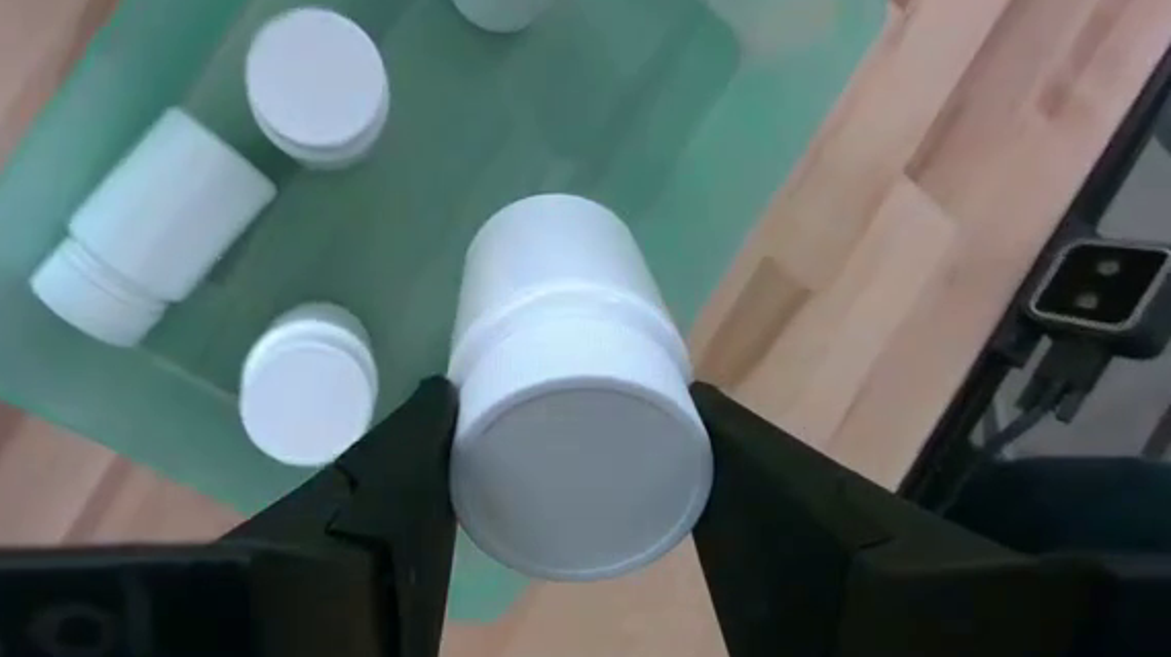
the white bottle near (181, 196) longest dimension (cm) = 7
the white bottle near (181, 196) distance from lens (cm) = 20
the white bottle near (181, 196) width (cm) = 4
